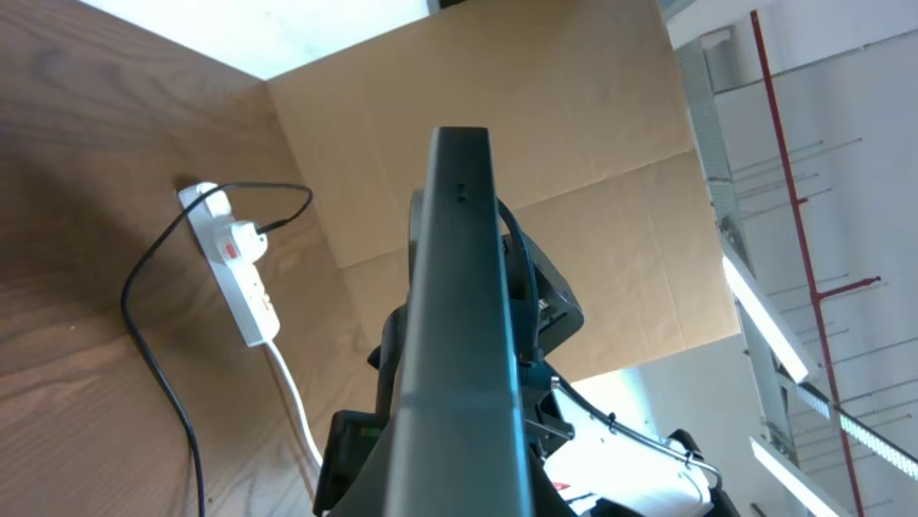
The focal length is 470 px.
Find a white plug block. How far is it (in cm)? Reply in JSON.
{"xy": [218, 230], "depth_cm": 54.0}
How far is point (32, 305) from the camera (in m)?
0.330
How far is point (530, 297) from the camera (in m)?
0.245
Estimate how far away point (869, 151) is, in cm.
272.8
